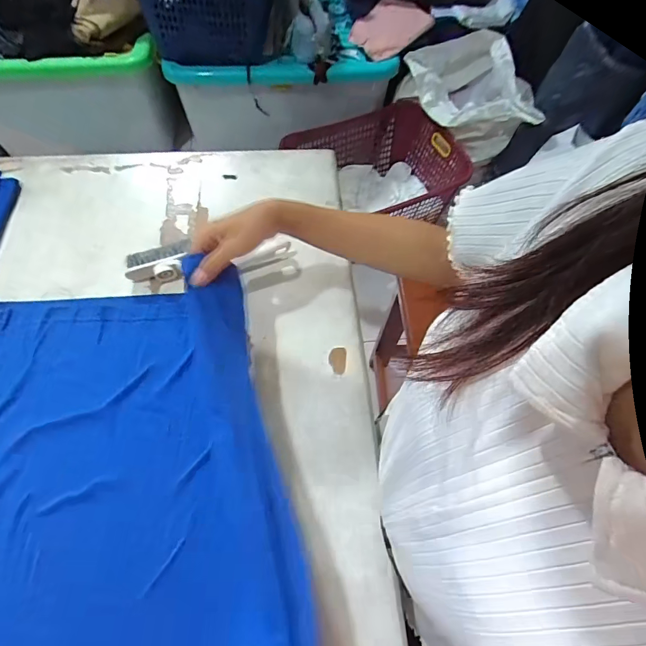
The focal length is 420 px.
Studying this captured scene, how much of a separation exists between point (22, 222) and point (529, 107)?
139.1 centimetres

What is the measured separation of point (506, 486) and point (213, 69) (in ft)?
5.072

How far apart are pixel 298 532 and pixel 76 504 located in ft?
0.775

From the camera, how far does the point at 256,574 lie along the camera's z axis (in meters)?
0.417

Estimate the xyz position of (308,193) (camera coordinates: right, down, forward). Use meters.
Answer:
(-0.024, -0.210, 0.679)

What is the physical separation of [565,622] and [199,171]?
67.0 cm

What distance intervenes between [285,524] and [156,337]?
27.0cm

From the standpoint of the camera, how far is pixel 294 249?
58.2cm

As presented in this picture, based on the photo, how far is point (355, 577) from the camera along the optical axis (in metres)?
0.420

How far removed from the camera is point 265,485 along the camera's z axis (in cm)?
44.5

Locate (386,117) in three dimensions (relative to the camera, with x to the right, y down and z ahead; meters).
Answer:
(0.240, -0.783, 1.590)

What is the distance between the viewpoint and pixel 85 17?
1313 millimetres

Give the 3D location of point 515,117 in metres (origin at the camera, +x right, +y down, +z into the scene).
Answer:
(0.628, -0.671, 1.364)

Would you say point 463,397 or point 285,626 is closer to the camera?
point 463,397

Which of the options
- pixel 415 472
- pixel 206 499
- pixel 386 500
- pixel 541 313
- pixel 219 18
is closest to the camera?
pixel 541 313

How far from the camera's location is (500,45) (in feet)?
4.353

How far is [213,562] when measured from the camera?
0.420m

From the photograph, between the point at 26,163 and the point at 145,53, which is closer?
the point at 26,163

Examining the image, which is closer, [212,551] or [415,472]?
[415,472]

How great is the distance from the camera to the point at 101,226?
605 millimetres

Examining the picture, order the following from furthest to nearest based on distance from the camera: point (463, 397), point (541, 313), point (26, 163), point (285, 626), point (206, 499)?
point (26, 163), point (206, 499), point (285, 626), point (463, 397), point (541, 313)

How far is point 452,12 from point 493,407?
1.777m

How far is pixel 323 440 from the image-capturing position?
1.551 ft
